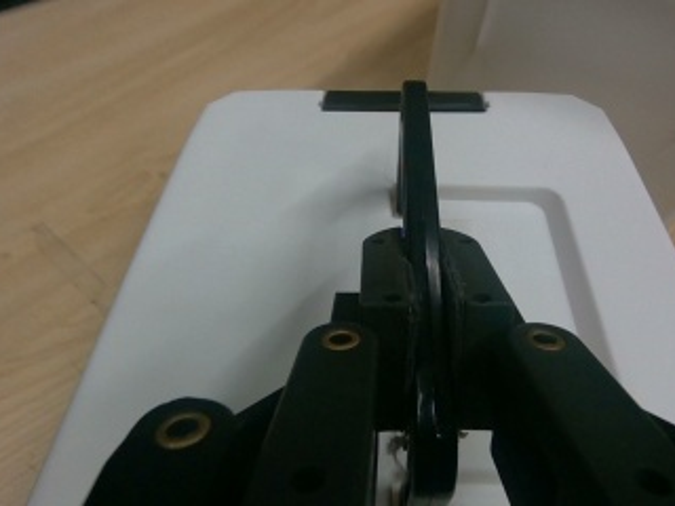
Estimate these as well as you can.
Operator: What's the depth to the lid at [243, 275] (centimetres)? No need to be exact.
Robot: 17 centimetres
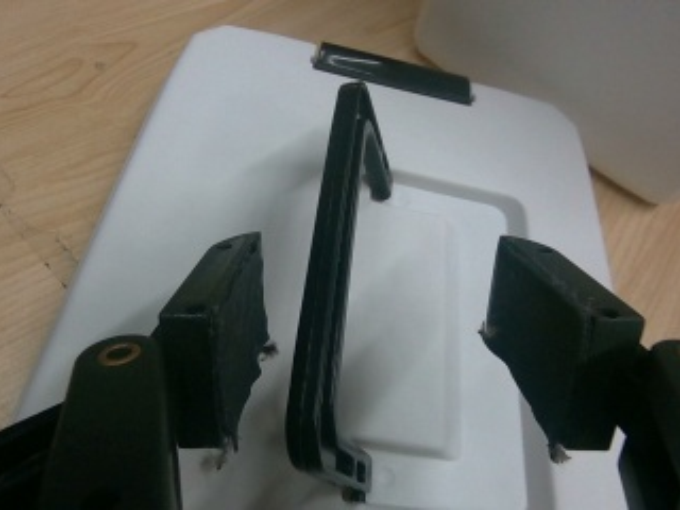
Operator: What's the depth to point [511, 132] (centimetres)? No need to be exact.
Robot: 19 centimetres
